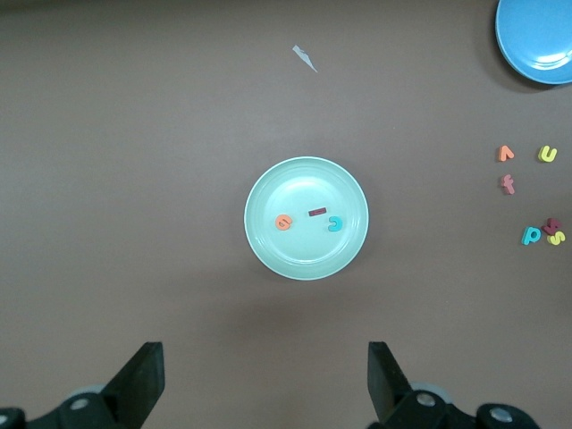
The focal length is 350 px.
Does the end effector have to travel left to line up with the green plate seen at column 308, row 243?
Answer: no
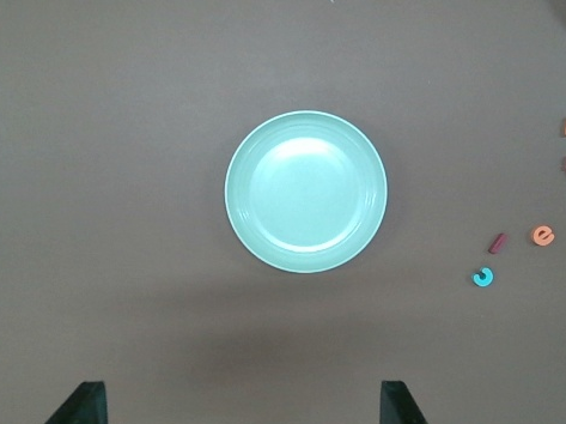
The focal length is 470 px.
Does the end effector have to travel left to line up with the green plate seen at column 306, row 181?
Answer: no
